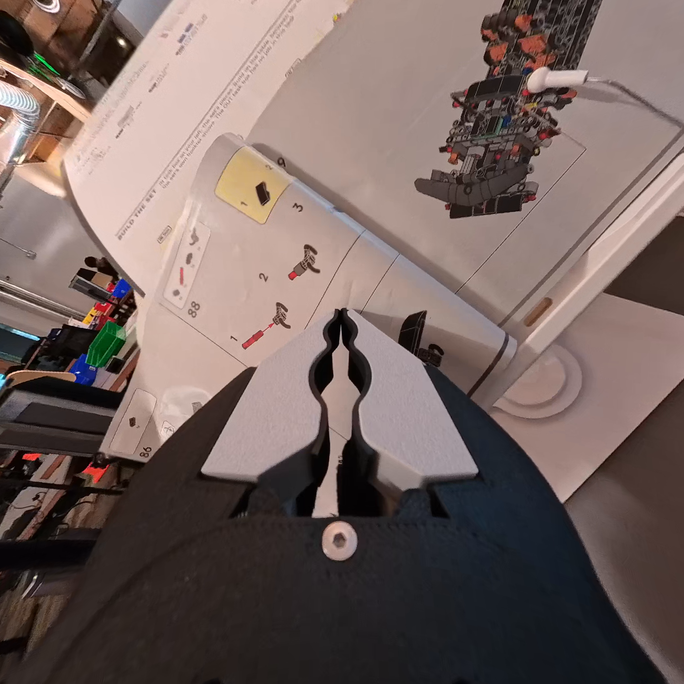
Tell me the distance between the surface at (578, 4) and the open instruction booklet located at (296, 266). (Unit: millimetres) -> Roughly 208 mm
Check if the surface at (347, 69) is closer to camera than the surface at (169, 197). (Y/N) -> Y
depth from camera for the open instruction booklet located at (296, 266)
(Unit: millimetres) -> Roughly 146 mm
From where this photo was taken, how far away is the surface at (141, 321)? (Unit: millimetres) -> Roughly 186 mm
